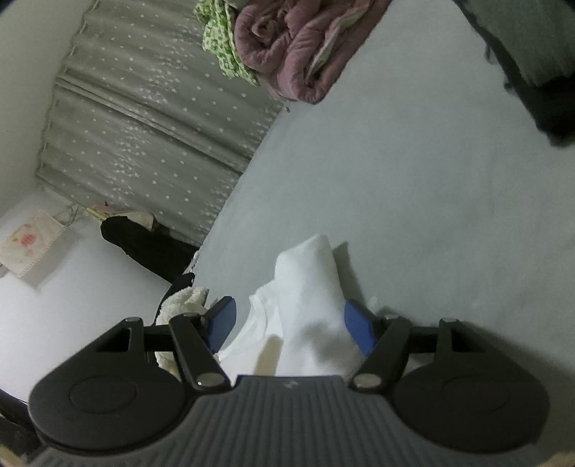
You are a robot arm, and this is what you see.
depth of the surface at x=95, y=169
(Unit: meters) 1.912 meters
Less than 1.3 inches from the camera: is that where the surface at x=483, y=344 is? no
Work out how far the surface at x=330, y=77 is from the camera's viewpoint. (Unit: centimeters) 51.0 centimeters
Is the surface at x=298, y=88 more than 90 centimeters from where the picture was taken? no
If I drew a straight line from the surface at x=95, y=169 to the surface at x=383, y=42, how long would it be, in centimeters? 251.3 centimeters
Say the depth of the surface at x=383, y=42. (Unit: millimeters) 346 millimeters
